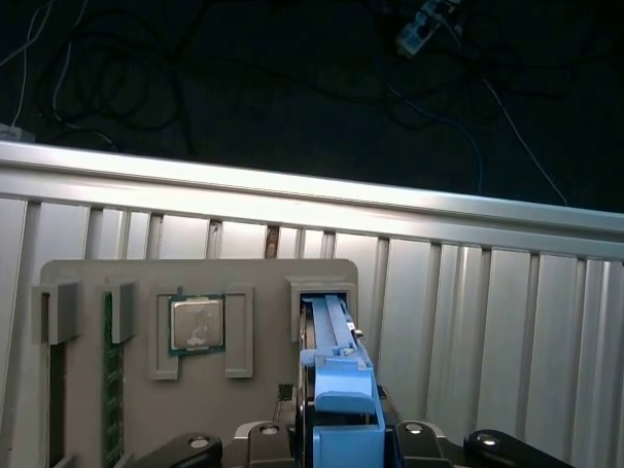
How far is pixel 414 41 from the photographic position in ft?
3.854

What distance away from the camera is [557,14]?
123.3 centimetres

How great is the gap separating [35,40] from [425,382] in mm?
1284

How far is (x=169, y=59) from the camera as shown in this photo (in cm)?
110.4

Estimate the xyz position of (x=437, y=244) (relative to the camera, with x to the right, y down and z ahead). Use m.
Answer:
(0.093, 0.008, 0.300)

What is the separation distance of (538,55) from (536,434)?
126.8cm

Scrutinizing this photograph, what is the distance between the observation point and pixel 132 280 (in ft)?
0.862

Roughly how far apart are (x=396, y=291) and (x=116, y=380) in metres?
0.195

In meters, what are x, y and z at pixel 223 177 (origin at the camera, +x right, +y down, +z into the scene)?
(-0.061, -0.039, 0.284)

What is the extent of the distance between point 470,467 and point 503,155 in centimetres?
126.1

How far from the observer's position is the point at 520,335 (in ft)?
0.993

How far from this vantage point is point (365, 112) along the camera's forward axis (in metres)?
1.163

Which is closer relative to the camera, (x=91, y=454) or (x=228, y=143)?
(x=91, y=454)

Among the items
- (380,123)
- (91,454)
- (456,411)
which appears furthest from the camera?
(380,123)

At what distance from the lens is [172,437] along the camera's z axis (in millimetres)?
251

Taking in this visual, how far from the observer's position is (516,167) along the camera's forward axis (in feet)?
3.980

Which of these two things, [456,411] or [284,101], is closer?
[456,411]

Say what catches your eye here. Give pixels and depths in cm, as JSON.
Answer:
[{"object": "grey holder", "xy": [141, 290], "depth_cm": 26.2}, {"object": "disk", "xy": [335, 376], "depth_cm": 12.2}]
